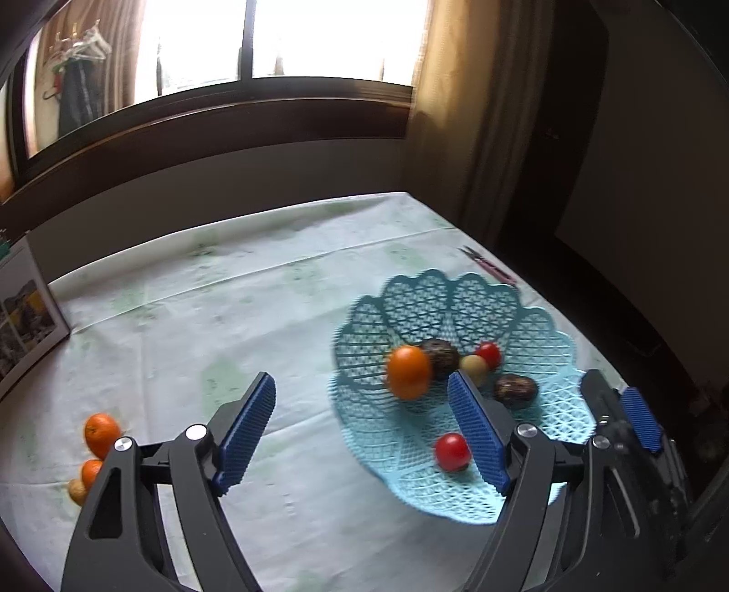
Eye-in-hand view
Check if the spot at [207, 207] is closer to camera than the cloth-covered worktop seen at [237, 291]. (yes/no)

no

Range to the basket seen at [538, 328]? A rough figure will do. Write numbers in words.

nine inches

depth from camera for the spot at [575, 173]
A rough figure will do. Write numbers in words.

sixty inches

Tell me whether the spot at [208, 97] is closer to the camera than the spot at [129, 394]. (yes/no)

no

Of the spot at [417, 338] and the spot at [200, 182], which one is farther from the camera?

the spot at [200, 182]

